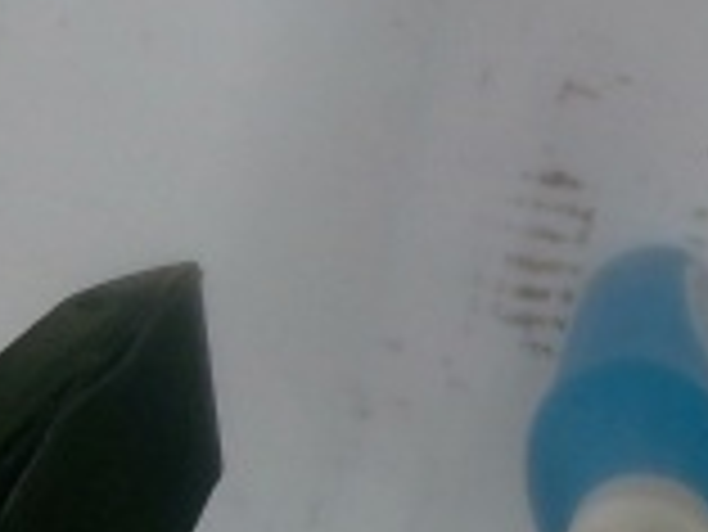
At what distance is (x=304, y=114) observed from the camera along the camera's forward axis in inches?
15.37

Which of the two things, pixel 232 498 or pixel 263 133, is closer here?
pixel 263 133

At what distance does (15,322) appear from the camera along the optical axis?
0.452 metres

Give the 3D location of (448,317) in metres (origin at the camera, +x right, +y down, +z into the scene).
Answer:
(0.038, 0.020, 0.386)

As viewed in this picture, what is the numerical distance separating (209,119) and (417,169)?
8.7 centimetres

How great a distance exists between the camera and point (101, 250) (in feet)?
1.417

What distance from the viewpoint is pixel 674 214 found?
1.144 feet

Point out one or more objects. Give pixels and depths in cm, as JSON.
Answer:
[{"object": "bottle", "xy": [665, 480], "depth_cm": 18.8}]

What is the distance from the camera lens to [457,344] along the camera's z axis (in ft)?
1.268

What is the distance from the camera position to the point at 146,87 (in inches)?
16.18

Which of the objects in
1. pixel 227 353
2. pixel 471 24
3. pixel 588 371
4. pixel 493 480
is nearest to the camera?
pixel 588 371

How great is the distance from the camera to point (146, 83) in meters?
0.410

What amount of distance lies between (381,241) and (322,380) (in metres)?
0.064

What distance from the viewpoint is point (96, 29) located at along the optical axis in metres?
0.413

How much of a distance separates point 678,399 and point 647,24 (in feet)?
0.593

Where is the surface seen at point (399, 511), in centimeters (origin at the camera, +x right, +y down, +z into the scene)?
(2.0, 10.1, 40.8)

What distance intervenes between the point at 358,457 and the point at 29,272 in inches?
6.37

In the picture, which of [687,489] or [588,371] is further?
[588,371]
